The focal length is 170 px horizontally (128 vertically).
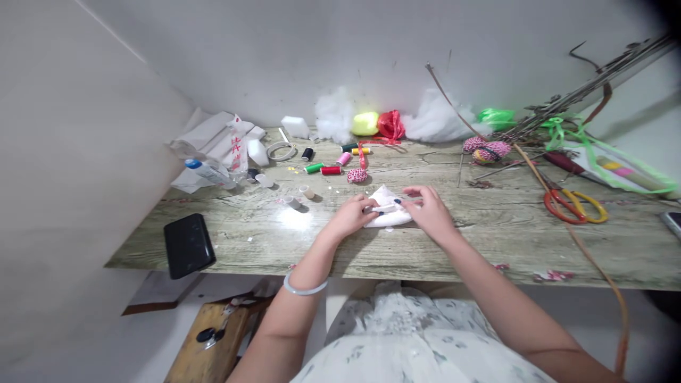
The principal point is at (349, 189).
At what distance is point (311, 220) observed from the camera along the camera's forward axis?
383 millimetres

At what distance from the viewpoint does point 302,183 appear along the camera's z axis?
0.45 m

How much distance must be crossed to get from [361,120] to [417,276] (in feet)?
1.74

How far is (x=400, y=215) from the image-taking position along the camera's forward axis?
0.34 m

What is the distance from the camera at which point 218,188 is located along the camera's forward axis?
1.482 feet

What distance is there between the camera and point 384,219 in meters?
0.34

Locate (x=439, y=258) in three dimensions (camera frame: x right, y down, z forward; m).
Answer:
(0.171, 0.173, 0.318)

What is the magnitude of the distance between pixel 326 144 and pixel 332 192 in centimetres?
22.9

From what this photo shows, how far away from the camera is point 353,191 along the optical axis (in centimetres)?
42.2

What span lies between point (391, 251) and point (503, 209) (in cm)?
28.6

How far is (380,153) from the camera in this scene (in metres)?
0.50

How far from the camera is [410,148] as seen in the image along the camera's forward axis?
0.51 metres

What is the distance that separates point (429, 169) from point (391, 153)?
4.93 inches

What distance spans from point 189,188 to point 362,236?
491mm

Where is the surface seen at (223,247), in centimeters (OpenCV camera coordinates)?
(-27.1, 16.3, 35.9)

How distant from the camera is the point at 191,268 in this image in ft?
1.10

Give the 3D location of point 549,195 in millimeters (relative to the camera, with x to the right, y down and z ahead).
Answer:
(455, 16, 380)

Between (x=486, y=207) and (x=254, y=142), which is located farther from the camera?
(x=254, y=142)

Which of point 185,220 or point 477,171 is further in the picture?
point 477,171

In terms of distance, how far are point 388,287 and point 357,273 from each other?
0.21m

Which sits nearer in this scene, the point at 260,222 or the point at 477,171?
the point at 260,222
